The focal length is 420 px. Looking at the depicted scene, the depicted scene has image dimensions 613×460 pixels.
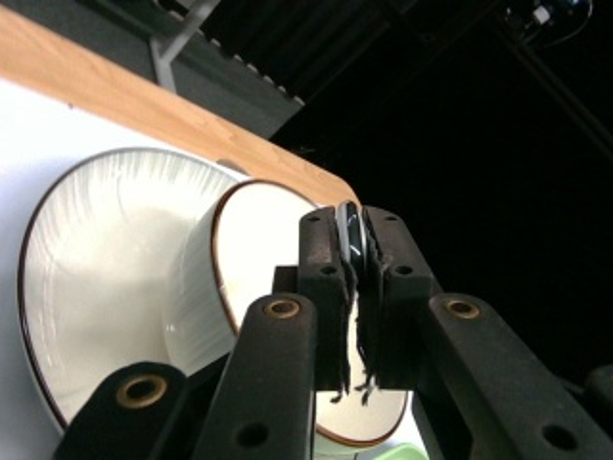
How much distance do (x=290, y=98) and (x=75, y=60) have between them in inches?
101.12

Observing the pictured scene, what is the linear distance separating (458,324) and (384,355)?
2.0 centimetres

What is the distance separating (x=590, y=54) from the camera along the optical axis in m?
1.145

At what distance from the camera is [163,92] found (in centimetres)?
36.0

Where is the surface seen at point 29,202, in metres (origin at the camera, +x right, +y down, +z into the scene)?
(-0.119, -0.012, 0.178)

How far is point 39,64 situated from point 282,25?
90.89 inches

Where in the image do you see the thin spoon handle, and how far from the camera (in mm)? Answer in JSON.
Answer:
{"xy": [347, 230], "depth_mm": 99}

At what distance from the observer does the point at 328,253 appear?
8.8cm

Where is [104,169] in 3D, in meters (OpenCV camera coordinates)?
(-0.090, -0.027, 0.185)

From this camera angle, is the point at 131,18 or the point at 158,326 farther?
the point at 131,18

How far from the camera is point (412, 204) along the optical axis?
1.207 m

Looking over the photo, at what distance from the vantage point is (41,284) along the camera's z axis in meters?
0.142

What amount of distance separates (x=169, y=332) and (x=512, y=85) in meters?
1.243

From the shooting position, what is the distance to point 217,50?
89.94 inches

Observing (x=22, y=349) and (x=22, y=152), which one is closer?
(x=22, y=349)

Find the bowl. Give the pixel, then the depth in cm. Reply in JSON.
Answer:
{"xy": [257, 240], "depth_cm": 19.0}

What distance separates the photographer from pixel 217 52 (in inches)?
89.43

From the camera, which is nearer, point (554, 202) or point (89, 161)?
point (89, 161)

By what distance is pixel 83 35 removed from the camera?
1.446 meters
